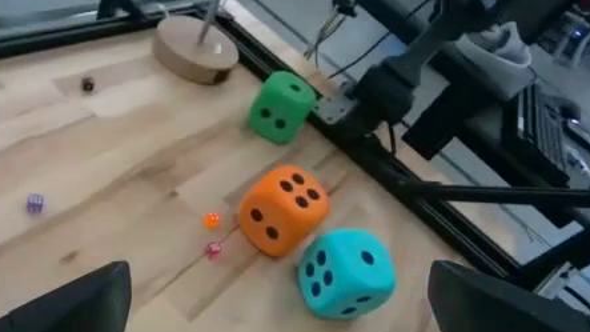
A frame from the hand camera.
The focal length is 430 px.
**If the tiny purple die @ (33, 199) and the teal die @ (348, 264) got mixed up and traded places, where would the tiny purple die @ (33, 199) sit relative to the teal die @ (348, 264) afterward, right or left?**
Right

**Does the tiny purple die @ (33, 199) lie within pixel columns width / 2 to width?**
No

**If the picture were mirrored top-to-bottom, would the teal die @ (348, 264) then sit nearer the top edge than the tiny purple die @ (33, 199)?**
Yes

